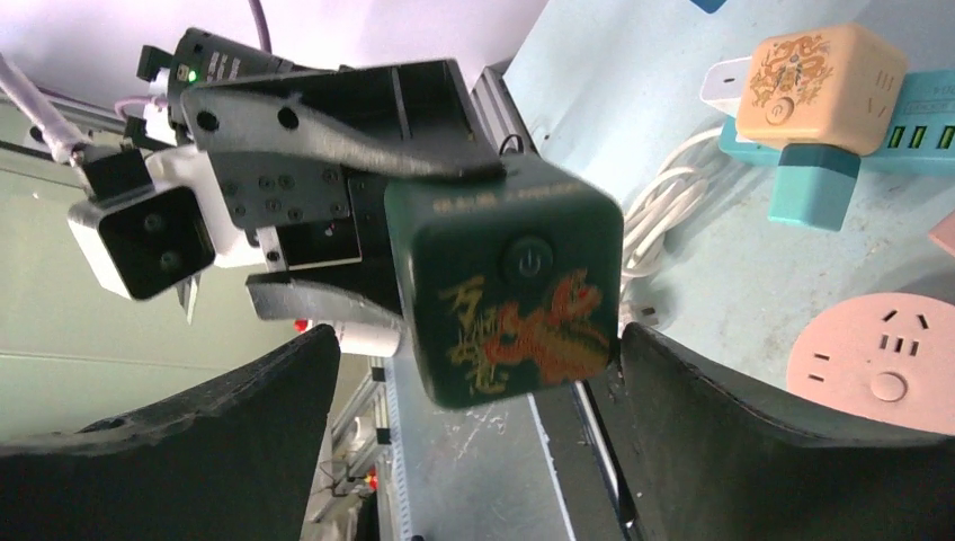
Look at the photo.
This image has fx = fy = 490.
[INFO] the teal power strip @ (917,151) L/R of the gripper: Right.
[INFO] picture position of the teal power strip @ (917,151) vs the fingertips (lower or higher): Higher.
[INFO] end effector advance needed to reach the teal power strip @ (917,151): 13.1 cm.
